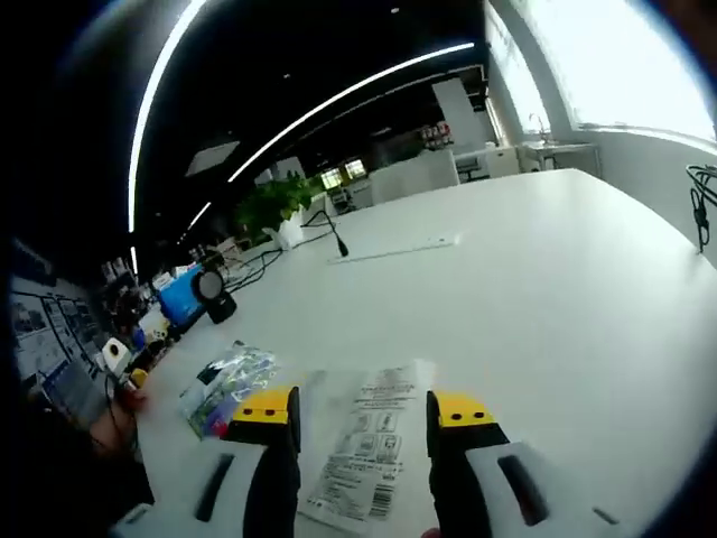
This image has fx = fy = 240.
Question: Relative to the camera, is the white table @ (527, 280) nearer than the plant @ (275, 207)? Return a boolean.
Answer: true

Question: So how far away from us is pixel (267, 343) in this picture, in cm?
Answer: 32.7

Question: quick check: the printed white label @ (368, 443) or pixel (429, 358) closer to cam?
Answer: printed white label @ (368, 443)

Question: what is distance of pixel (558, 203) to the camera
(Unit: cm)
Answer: 36.4

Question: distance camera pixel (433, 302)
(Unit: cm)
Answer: 27.2

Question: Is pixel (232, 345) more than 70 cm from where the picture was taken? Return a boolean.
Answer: false

